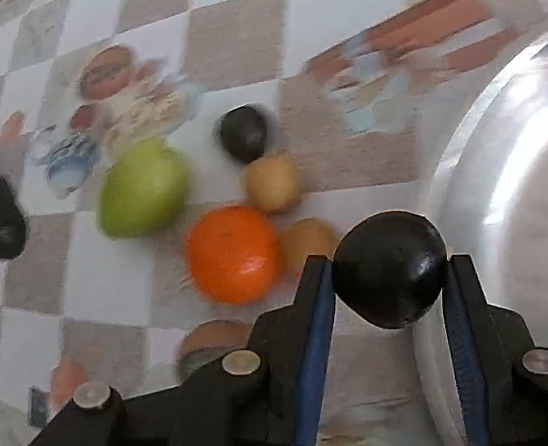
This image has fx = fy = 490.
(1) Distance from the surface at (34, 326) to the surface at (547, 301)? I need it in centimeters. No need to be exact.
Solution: ~28 cm
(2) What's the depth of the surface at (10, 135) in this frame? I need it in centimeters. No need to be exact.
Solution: ~34 cm
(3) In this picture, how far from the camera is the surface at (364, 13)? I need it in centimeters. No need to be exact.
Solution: ~23 cm
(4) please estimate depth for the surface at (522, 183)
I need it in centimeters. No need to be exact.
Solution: ~17 cm
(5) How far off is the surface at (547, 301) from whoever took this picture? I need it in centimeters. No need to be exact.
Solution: ~16 cm
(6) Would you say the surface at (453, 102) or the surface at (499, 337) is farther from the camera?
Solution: the surface at (453, 102)
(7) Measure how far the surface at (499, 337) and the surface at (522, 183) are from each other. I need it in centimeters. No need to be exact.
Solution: ~11 cm
